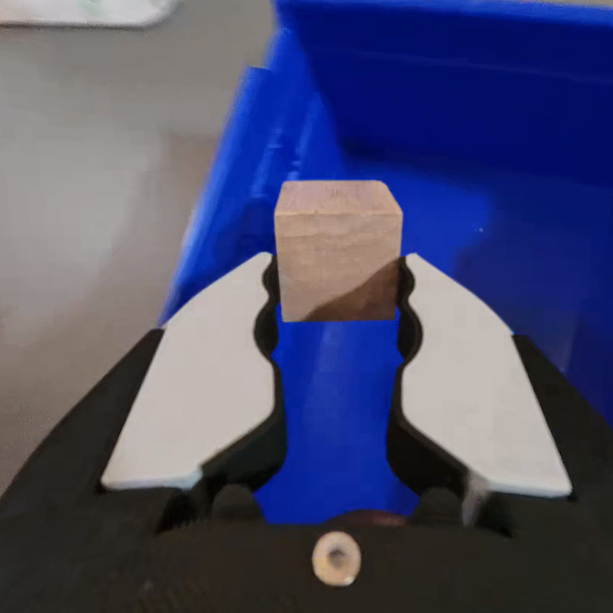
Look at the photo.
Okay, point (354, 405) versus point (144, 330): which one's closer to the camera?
Point (354, 405)
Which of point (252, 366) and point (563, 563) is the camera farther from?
Point (252, 366)
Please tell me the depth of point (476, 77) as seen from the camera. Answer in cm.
Around 15.7 cm
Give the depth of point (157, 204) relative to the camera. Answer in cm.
Around 27.9 cm
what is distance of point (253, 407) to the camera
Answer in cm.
Around 7.7 cm
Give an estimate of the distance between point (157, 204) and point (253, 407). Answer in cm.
Around 23.9 cm
